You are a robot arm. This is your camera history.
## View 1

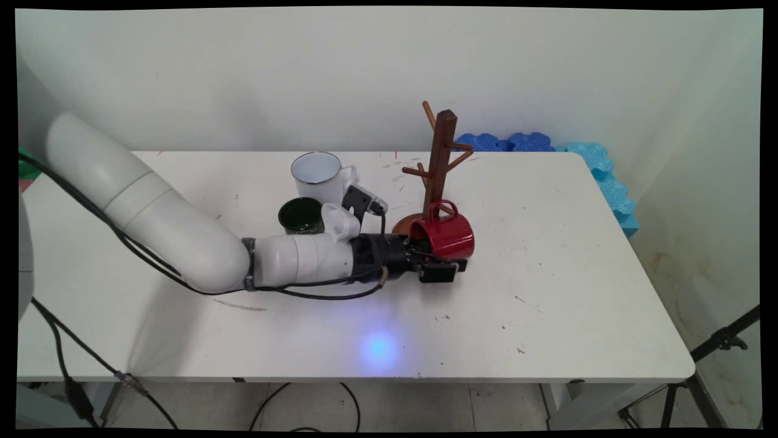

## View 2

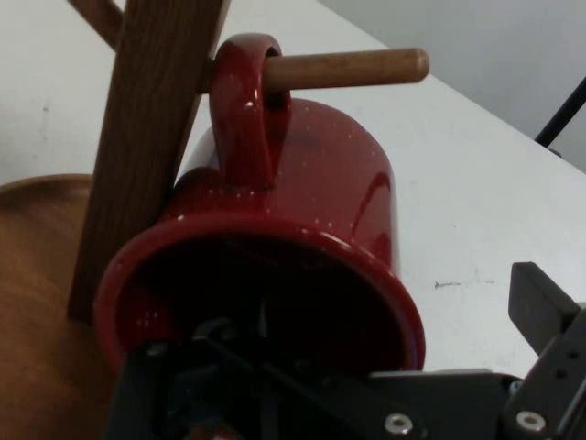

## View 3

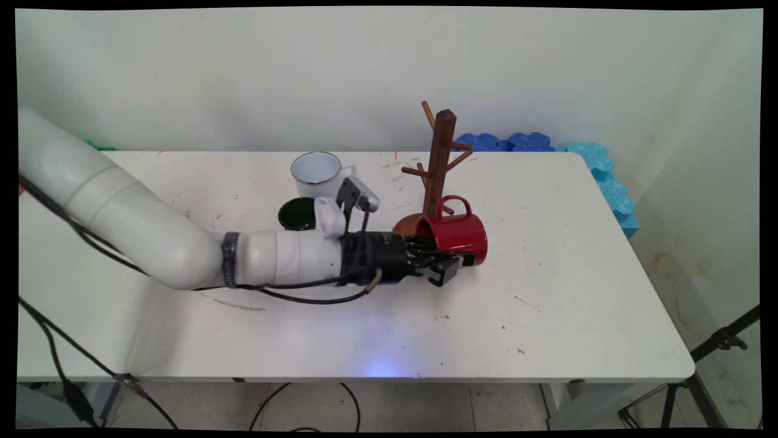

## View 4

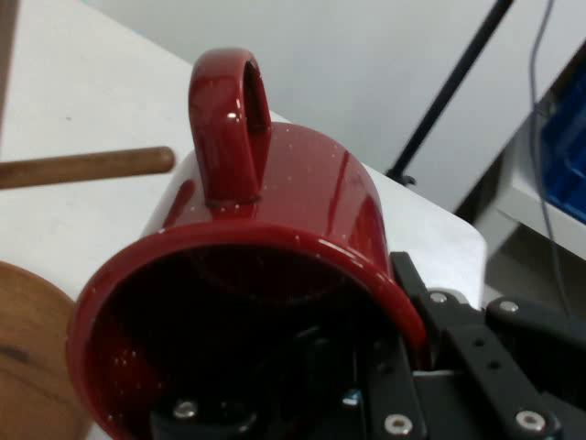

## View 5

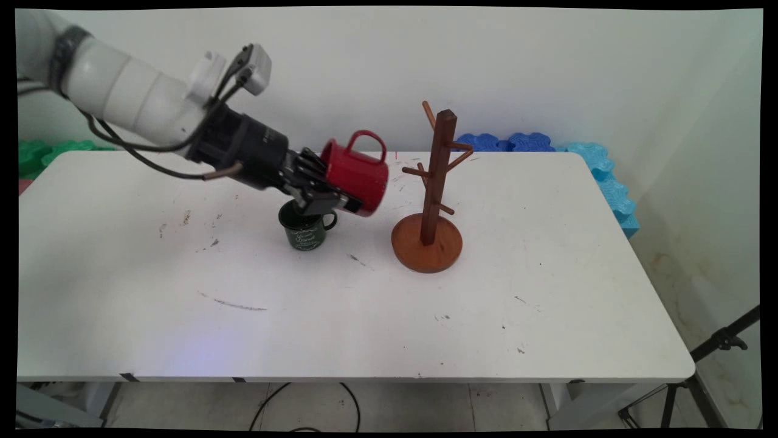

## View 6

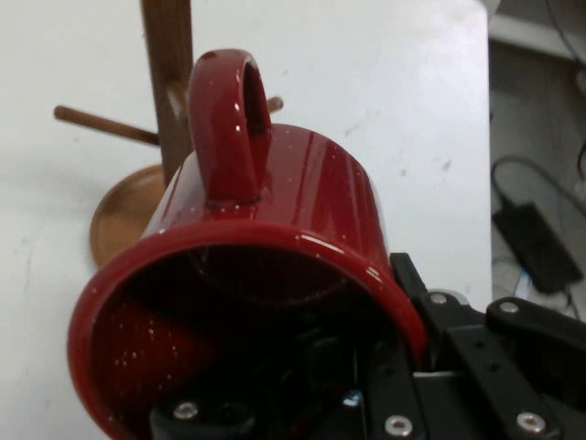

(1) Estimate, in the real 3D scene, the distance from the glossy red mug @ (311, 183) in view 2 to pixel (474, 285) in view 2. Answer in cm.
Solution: About 24.2 cm
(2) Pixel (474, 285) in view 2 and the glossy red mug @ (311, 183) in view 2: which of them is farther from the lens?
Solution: Pixel (474, 285) in view 2
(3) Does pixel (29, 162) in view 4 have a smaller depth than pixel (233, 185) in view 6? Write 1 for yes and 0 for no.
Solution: 0
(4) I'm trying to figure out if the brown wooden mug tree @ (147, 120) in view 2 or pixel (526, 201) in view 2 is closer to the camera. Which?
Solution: The brown wooden mug tree @ (147, 120) in view 2
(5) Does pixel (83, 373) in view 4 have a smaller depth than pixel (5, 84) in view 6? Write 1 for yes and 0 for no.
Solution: 1
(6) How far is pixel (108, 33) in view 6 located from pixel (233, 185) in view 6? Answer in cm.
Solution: About 53.6 cm
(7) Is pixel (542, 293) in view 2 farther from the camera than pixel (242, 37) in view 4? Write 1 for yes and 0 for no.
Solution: 0
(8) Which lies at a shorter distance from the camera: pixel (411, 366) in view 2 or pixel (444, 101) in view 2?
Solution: Pixel (411, 366) in view 2
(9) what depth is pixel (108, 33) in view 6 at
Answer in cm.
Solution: About 59.8 cm
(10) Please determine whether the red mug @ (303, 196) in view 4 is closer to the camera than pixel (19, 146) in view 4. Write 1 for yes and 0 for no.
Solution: 1
